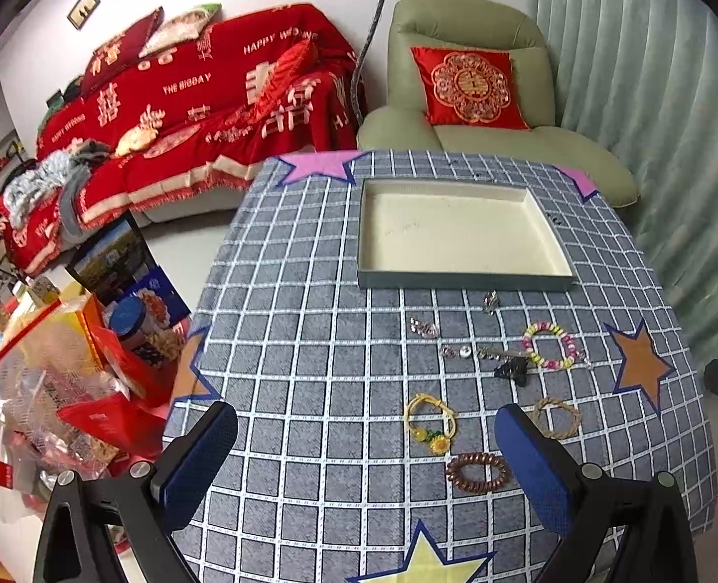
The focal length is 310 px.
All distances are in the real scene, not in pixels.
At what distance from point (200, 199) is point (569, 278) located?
132.9cm

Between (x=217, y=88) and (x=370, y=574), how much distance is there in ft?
5.98

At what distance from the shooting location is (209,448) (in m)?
0.08

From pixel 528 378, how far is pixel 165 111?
1.93 meters

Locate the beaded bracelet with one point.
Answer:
(553, 347)

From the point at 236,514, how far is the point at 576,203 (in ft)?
2.14

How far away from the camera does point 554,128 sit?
30.74 inches

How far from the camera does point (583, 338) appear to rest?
0.28m

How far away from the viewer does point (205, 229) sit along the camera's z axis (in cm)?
128.9

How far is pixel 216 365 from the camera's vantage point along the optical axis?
35.1 cm

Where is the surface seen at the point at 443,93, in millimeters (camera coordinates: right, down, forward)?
(290, -705, 892)

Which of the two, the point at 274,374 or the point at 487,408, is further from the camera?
the point at 274,374

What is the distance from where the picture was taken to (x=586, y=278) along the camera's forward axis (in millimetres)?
328

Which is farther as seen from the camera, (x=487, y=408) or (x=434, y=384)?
(x=434, y=384)

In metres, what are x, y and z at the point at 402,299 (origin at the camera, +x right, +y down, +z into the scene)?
(0.052, 0.009, 0.360)

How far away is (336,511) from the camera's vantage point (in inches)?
9.24

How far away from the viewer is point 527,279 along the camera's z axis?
32.8cm

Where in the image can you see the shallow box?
(461, 225)

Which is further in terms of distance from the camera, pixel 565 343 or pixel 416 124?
pixel 416 124
